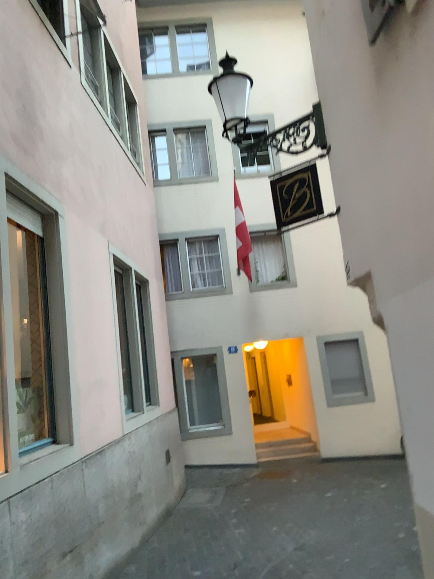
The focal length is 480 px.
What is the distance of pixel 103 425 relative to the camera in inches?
193

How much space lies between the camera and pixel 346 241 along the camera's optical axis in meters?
3.70

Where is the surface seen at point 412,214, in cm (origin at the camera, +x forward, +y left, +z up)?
(266, -108, 41)

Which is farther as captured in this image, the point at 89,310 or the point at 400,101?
the point at 89,310

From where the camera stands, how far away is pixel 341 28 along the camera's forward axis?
11.7 ft

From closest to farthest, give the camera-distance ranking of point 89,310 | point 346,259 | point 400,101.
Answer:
1. point 400,101
2. point 346,259
3. point 89,310

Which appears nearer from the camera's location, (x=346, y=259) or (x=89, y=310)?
(x=346, y=259)

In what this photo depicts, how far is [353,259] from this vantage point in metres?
3.66

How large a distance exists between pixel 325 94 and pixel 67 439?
3674 mm

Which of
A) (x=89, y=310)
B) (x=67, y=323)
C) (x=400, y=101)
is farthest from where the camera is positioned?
(x=89, y=310)

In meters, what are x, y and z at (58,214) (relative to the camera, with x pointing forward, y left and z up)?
(4.33, 1.43, 0.67)

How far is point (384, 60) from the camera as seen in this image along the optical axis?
269cm

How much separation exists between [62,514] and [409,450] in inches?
99.8

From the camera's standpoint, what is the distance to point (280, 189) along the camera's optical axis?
4.65 m

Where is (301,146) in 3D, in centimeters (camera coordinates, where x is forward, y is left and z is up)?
(453, -79, 135)

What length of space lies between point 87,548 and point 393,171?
378cm

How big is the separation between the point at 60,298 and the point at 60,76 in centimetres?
235

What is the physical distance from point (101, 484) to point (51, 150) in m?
3.12

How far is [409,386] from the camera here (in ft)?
9.53

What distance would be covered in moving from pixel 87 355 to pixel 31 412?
108cm

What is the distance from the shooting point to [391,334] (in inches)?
121

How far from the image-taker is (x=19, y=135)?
3.67m
